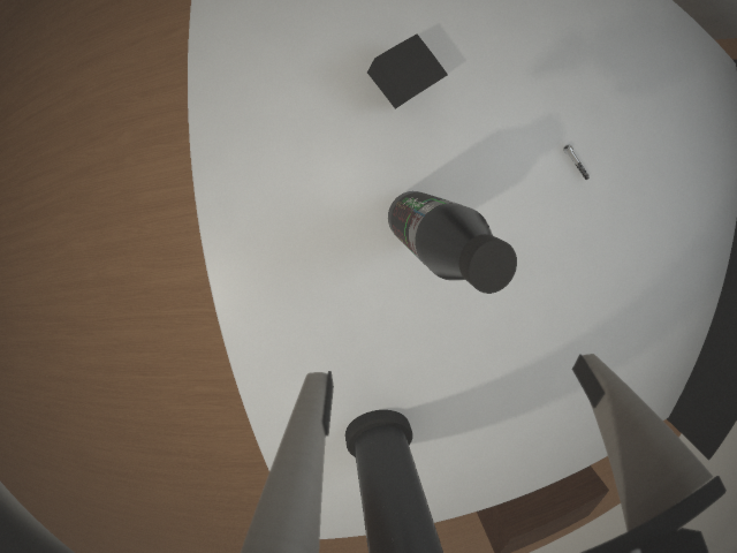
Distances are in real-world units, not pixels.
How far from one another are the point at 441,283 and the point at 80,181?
1.28m

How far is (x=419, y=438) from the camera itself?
0.42 meters

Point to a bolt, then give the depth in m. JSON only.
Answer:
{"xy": [576, 160], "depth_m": 0.299}

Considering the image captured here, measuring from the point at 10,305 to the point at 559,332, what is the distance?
2122 millimetres

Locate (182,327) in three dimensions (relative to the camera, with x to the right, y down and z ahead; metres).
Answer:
(-0.700, 0.193, 1.054)

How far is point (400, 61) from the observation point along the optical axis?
21.5cm

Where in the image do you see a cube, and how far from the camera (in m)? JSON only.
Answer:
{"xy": [405, 70], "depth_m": 0.218}

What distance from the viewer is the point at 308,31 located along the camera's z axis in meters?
0.23

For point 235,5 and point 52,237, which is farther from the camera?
point 52,237

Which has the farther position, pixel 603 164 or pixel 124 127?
pixel 124 127

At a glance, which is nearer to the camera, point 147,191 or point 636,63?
point 636,63

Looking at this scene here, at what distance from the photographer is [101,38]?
63.0 centimetres

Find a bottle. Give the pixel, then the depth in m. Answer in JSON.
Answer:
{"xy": [453, 241], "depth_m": 0.179}

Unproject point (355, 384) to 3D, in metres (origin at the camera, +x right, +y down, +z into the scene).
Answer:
(-0.016, 0.128, 0.366)

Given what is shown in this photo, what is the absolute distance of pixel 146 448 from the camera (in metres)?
1.24

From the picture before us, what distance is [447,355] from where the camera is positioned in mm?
371

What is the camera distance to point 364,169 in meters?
0.28

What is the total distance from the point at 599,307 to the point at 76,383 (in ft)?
6.52

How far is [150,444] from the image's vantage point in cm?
123.5

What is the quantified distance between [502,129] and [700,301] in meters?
0.71
